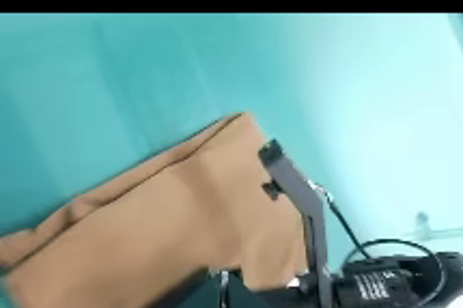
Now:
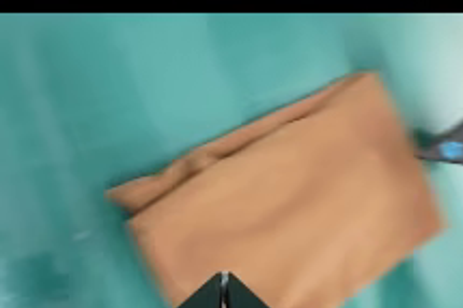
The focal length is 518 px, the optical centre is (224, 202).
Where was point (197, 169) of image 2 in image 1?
[75, 219]
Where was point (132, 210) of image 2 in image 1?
[4, 268]
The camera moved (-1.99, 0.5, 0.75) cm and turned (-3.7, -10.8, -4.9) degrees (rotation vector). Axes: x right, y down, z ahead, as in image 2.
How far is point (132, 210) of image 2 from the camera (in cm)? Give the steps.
Match in image 1: (4, 268)
Lens distortion: small
Without the rotation = (4, 268) rotated by (3.7, 10.8, 4.9) degrees = (110, 218)
Disparity in x = 110 - 132 = -22 px
Pixels from centre = 110 - 224 = -114 px
Depth = (focal length · move right - pixels from centre · move ahead) / disparity = (518 · (-1.99) - (-114) · 0.75) / (-22) = (-1030.82 - (-85.5)) / (-22) = -945.32 / (-22) = 43.0 cm
